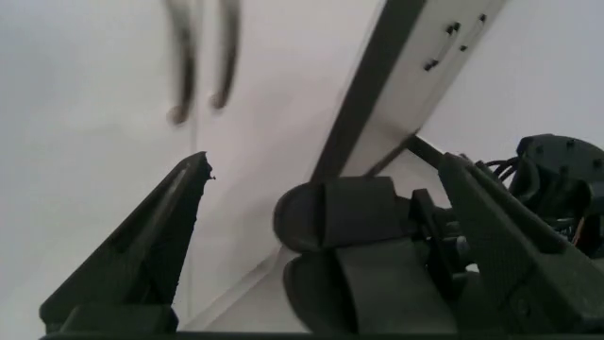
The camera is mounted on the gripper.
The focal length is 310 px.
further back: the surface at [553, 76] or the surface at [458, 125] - the surface at [458, 125]
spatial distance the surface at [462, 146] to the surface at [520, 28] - 466 mm
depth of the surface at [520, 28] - 1016 mm
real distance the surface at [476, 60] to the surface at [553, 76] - 245 mm
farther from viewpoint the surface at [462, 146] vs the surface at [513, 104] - the surface at [462, 146]
